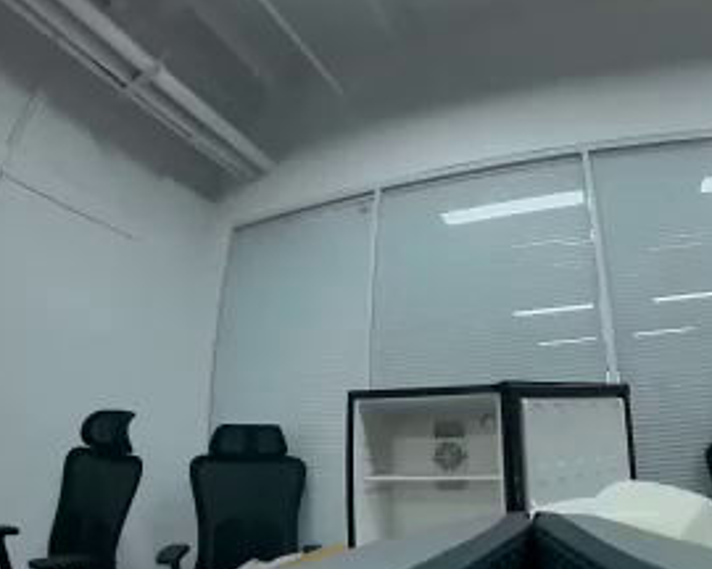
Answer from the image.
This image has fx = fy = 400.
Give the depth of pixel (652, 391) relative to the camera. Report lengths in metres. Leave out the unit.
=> 1.121
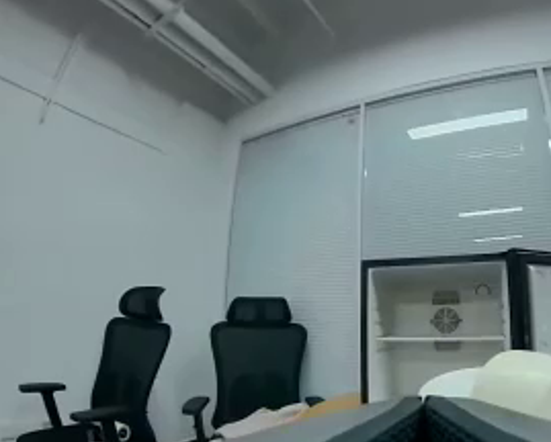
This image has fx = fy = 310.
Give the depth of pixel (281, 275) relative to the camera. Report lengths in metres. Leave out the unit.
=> 1.977
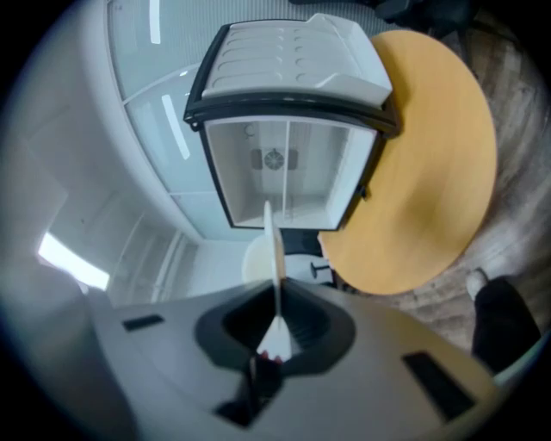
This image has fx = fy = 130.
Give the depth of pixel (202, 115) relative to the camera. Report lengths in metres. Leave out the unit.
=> 0.199
